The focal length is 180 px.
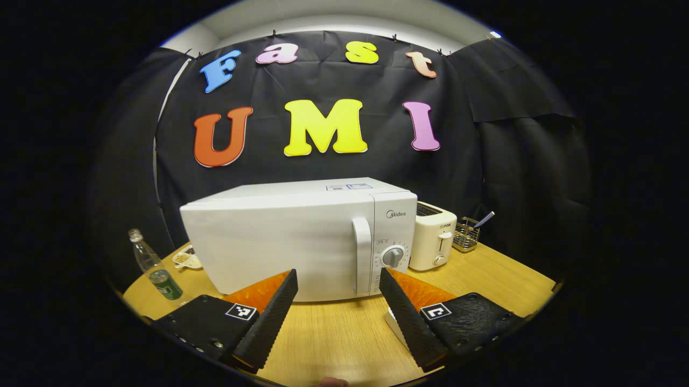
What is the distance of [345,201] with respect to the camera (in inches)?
8.98

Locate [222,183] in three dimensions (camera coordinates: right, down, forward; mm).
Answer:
(-499, -63, 590)

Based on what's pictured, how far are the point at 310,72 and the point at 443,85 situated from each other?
0.725 meters

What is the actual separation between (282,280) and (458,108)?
1.088m

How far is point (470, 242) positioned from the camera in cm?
39.6

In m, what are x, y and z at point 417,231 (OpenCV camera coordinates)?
(0.165, 0.088, 0.340)

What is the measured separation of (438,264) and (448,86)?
103.5cm

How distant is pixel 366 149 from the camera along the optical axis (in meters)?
0.701

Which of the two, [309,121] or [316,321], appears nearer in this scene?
[316,321]

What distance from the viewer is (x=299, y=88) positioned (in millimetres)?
612

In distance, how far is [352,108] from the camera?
66.4 centimetres

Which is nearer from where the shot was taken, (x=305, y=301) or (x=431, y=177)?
(x=305, y=301)

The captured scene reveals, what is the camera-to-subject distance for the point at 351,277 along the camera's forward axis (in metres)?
0.255

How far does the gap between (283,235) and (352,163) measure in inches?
21.13

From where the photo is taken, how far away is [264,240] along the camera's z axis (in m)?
0.223

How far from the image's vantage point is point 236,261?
224mm

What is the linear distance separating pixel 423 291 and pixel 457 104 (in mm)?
1048

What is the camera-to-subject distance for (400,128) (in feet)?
2.231

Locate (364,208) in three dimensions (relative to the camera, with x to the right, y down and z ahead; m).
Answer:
(0.030, 0.019, 0.232)

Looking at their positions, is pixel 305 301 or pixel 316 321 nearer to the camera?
pixel 316 321

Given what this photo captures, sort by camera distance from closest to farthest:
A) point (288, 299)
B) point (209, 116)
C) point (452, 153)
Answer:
point (288, 299) < point (209, 116) < point (452, 153)

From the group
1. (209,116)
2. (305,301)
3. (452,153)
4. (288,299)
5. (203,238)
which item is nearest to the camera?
(288,299)

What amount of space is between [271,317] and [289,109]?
75.9 centimetres
